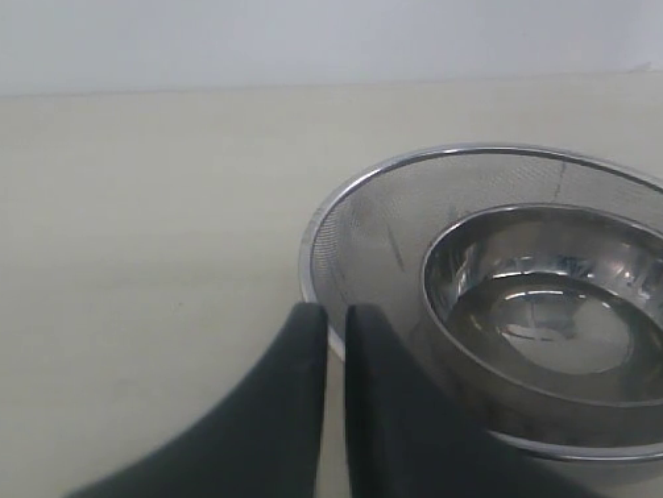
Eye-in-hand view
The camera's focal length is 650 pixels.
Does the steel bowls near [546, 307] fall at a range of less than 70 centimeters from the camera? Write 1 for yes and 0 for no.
1
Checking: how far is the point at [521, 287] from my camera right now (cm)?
~34.5 centimeters.
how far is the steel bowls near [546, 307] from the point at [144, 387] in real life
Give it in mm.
~215 millimeters.
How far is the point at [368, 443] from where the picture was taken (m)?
~0.078 meters.
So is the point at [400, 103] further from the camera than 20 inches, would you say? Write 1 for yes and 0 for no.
1
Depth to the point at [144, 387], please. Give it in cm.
~35.6 centimeters.
